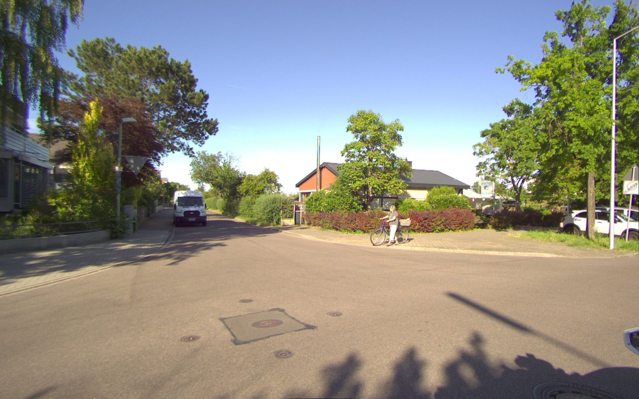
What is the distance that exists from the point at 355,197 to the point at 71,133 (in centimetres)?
1533

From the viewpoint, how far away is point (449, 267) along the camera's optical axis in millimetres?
8219

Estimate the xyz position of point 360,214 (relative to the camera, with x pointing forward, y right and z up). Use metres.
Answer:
(17.42, 2.06, -0.65)

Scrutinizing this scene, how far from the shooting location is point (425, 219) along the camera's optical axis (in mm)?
17822

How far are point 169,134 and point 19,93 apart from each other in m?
17.4

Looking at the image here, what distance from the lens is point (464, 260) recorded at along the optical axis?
30.7 feet

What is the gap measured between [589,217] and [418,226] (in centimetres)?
795

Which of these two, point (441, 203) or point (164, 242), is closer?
point (164, 242)

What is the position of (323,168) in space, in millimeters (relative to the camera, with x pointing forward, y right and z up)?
(28284, 174, 2760)

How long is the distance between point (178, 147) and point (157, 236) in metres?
25.5

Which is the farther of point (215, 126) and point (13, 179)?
point (215, 126)

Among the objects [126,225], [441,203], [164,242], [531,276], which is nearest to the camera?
[531,276]

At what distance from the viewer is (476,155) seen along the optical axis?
31.3 metres

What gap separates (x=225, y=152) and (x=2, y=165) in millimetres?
42572

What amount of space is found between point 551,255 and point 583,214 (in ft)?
23.2

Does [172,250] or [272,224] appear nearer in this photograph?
[172,250]

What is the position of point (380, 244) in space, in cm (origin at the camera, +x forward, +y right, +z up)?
(1323, 237, -164)

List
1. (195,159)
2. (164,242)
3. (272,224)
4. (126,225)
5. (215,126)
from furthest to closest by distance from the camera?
(195,159) → (215,126) → (272,224) → (126,225) → (164,242)

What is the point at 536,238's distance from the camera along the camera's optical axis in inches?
610

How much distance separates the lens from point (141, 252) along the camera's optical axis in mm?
9875

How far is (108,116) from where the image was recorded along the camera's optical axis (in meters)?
15.1

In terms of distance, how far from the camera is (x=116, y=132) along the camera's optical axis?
48.4 ft

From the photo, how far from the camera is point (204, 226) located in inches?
819
